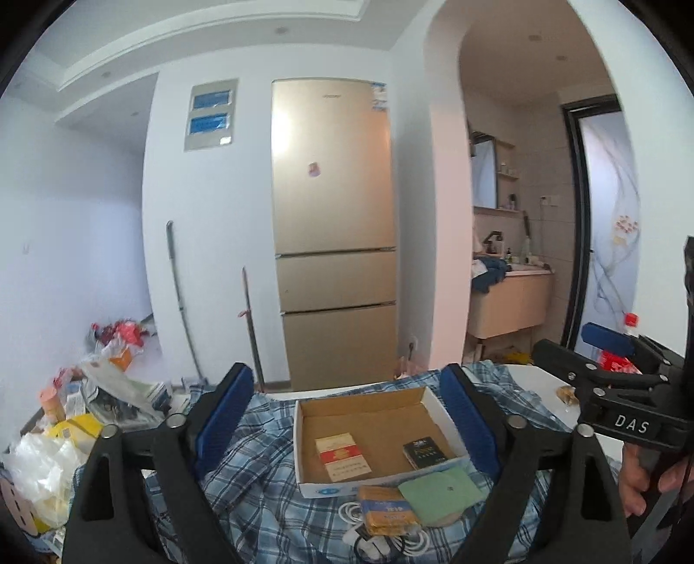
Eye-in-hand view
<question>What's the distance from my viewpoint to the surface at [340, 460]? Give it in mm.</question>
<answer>318</answer>
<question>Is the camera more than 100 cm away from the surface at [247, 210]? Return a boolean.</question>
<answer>True</answer>
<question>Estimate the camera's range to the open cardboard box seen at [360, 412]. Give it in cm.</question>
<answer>45.2</answer>
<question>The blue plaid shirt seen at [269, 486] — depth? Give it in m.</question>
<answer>0.287</answer>
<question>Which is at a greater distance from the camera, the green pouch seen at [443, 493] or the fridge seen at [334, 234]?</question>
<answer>fridge</answer>
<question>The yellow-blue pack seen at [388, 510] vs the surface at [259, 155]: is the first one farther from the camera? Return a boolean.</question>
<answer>False</answer>
